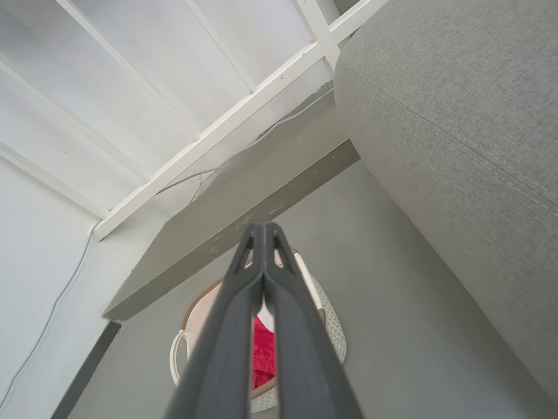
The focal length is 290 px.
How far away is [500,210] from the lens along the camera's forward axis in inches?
8.15

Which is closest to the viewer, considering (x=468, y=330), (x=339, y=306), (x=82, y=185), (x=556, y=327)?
(x=556, y=327)

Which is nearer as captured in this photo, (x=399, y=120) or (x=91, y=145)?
(x=399, y=120)

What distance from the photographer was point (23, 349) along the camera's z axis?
72.6 cm

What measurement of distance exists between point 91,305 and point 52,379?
0.239m

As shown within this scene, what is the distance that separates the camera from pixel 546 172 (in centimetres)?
18.1

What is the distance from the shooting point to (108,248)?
88.9 centimetres

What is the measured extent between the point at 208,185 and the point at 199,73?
375mm

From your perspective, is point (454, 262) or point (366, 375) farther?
point (366, 375)

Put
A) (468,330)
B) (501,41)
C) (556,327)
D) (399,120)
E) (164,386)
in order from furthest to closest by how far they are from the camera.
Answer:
(164,386) > (468,330) > (399,120) > (501,41) > (556,327)

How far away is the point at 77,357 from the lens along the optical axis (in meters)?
0.833

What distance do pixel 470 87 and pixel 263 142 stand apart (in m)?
0.757

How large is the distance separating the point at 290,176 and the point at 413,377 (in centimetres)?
49.7

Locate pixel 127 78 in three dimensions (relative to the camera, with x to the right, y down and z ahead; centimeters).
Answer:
(-47.3, -41.3, 84.4)

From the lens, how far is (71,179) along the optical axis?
800 millimetres

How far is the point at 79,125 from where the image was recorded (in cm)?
66.8

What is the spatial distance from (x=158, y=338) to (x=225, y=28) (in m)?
0.940

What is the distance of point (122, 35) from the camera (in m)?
0.777

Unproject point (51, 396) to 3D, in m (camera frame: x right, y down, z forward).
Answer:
(-0.690, 0.572, 0.782)

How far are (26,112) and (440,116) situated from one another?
97.0cm

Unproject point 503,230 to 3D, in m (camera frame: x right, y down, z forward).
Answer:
(0.157, 0.014, 0.207)

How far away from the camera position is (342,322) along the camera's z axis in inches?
20.75

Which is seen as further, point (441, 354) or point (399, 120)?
point (441, 354)
